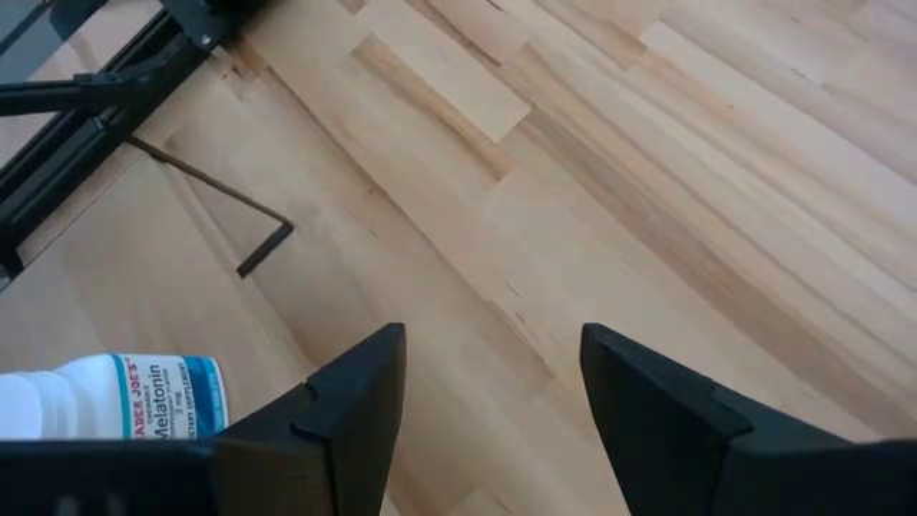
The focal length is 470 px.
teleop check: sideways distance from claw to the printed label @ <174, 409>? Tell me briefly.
For the printed label @ <174, 409>: 13 cm to the left.

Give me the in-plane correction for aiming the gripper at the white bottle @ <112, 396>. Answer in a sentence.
It needs 14 cm to the left and 5 cm down.

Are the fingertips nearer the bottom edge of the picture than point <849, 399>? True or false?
False.

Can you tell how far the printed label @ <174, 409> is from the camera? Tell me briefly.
Somewhere near 19 cm.

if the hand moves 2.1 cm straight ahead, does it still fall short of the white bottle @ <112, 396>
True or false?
True

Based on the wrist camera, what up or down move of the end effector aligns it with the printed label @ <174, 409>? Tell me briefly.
Target offset 7 cm down.

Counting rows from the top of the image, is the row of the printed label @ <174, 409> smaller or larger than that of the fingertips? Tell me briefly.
The row number is larger for the printed label @ <174, 409>.

